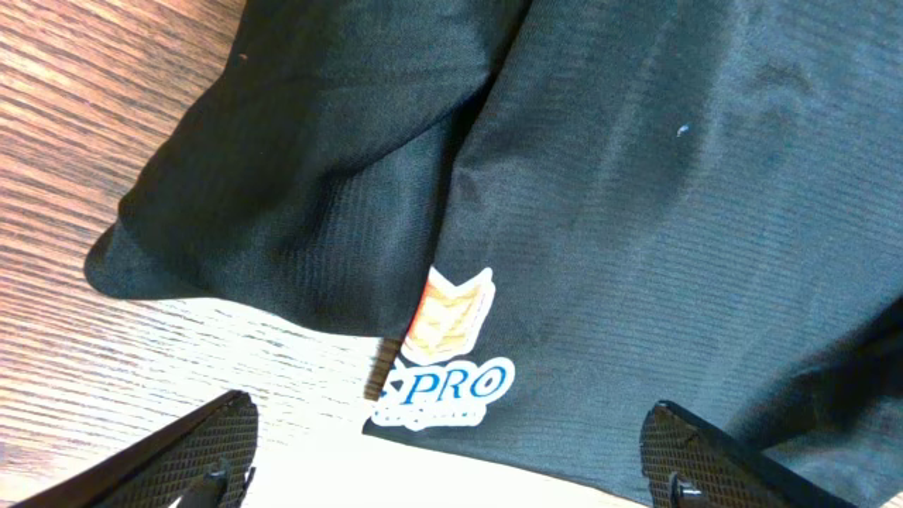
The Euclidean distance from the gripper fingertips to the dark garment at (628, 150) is 85 millimeters.
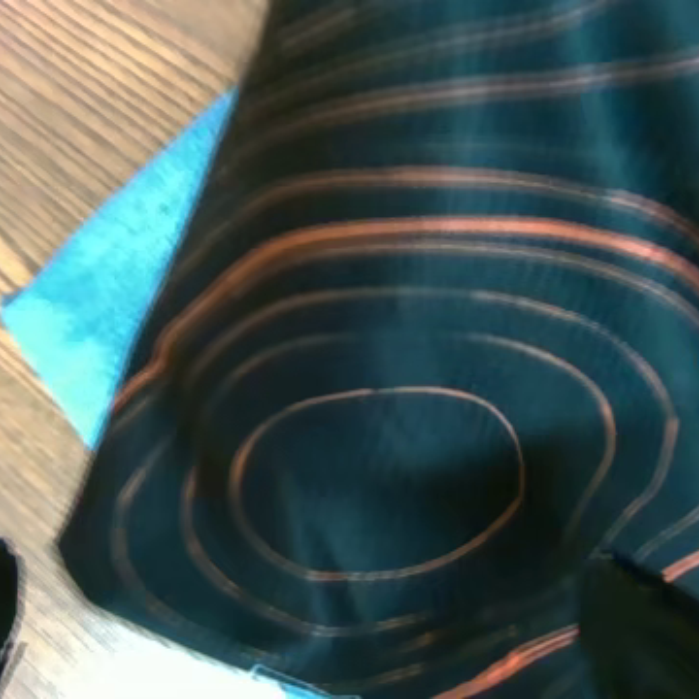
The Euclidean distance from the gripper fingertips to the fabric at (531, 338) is 133 millimeters.
